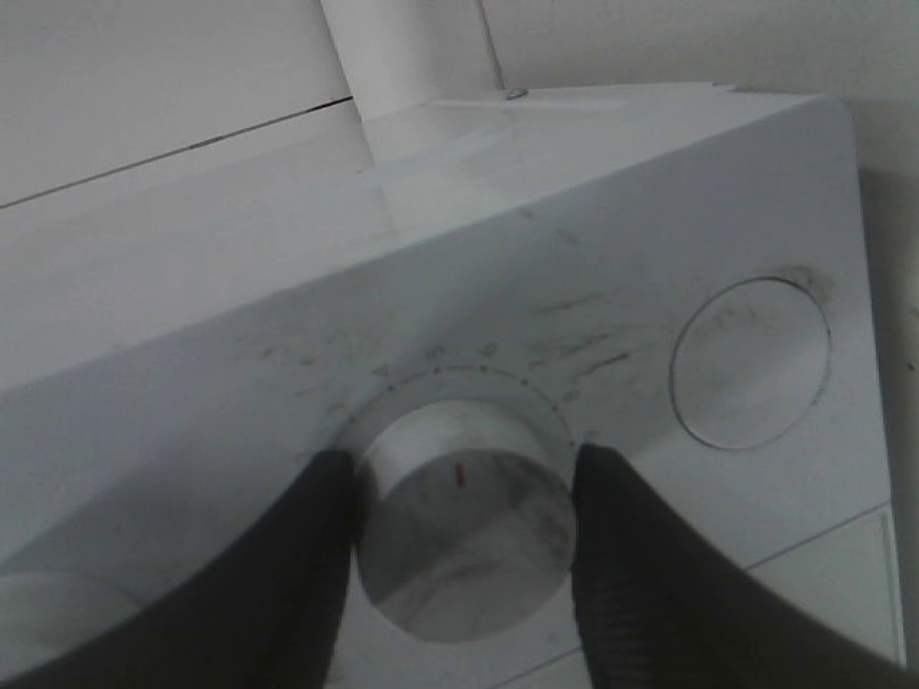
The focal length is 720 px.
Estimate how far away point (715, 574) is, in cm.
8.1
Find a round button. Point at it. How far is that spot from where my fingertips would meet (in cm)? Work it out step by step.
Where the fingertips would meet: at (460, 503), depth ≈ 12.0 cm
Round button: at (751, 358), depth ≈ 14.0 cm
Ahead = object depth - fingertip depth = 14.0 - 12.0 = 2.0 cm
Right of the fingertips ≈ 5.6 cm
Down from the fingertips ≈ -2.3 cm
Total distance = sqrt(ahead^2 + right^2 + down^2) = sqrt(2.0^2 + 5.6^2 + (-2.3)^2) = 6.4 cm
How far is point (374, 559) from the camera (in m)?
0.110
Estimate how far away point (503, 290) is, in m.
0.122
